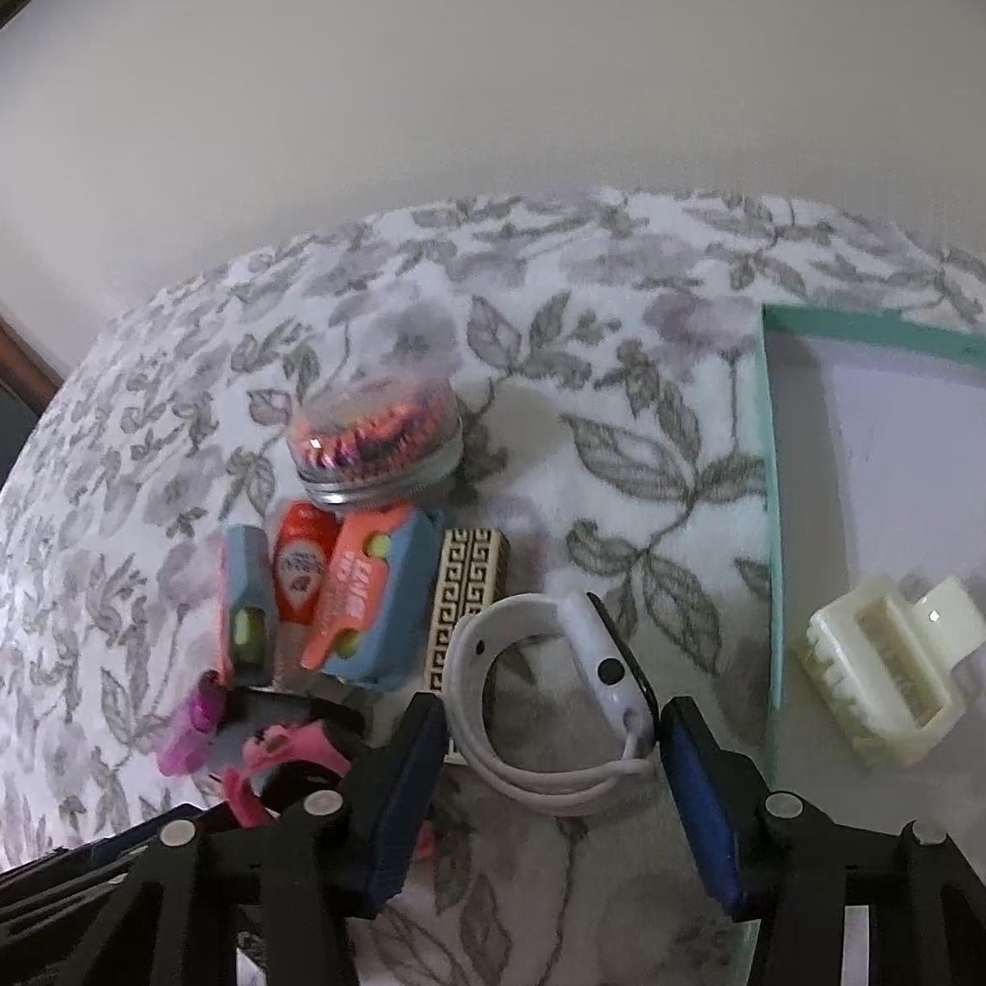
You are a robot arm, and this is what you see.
Q1. How wide is the white smartwatch @ (x=577, y=616), for grasping purposes? Tell me briefly.
A1. Around 4.6 cm, I'd say.

